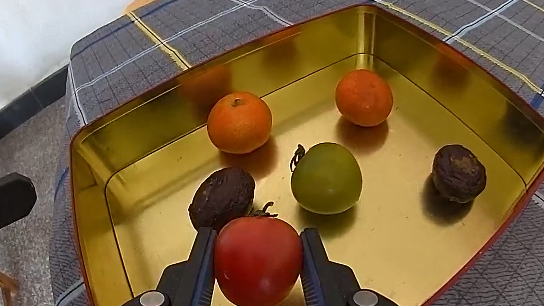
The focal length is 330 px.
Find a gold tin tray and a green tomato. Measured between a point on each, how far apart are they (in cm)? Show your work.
Gold tin tray: at (139, 164), depth ~ 22.1 cm
Green tomato: at (327, 173), depth ~ 15.4 cm
Gap across the image ~ 11.7 cm
Depth gap = 22.1 - 15.4 = 6.7 cm
Total distance = sqrt(gap across the image**2 + depth gap**2) = sqrt(11.7**2 + 6.7**2) = 13.5 cm
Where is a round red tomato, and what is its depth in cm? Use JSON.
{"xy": [259, 249], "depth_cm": 10.2}
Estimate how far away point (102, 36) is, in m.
0.383
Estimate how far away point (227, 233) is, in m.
0.110
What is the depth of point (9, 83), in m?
1.312
